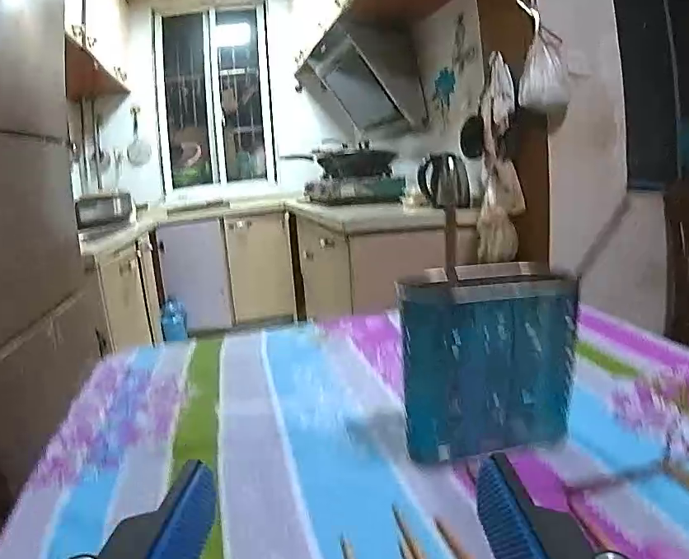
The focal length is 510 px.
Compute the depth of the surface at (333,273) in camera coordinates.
6.4ft
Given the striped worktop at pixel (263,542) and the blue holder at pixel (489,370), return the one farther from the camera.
The blue holder
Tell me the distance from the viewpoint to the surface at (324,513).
1.1ft
